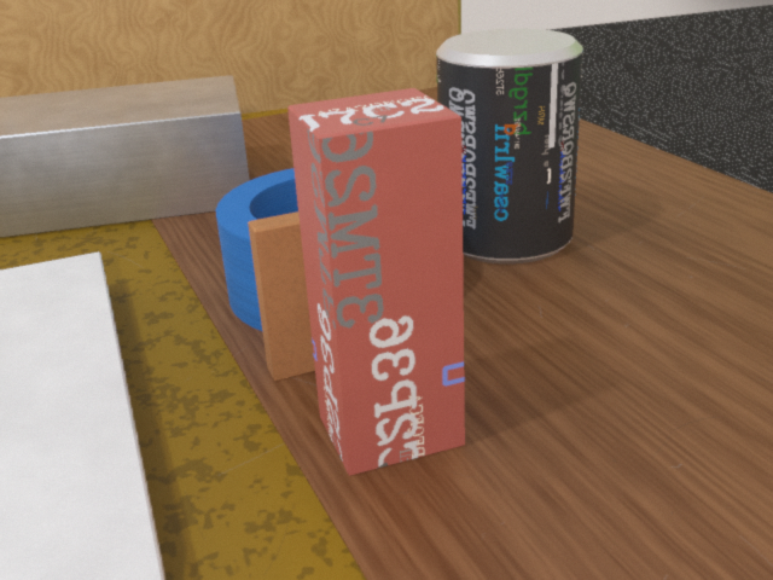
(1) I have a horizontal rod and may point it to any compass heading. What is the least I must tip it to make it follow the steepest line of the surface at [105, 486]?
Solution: About 0°
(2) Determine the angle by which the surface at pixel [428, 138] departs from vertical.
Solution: About 0°
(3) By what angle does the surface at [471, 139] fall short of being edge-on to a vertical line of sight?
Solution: About 0°
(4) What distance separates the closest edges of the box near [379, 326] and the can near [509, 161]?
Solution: About 12.2 centimeters
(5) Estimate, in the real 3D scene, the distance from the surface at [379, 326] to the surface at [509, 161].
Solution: About 17.3 centimeters
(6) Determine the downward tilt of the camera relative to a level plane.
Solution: About 27°
